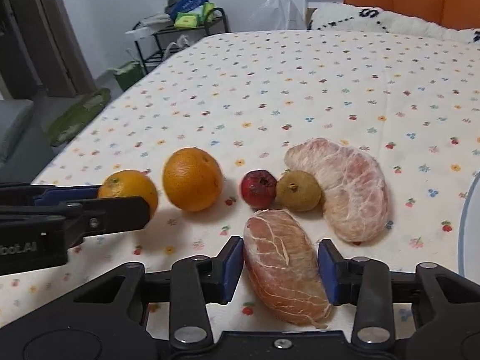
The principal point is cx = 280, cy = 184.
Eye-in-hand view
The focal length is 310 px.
What is the position of the peeled pomelo segment in inches, measured from the camera along the axes x right, y down, z forward?
(0.1, 1.6, 4.8)

